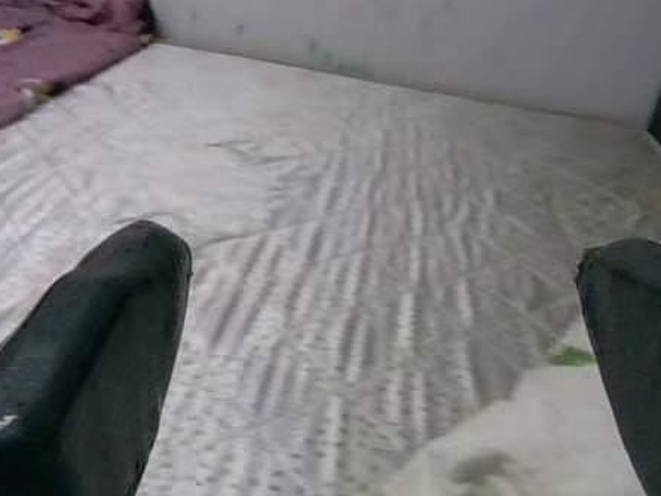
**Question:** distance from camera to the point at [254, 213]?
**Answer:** 86.6cm

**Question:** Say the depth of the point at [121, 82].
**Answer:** 123.0cm

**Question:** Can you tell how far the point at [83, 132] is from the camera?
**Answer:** 101.5cm

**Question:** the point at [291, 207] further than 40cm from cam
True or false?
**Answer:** True

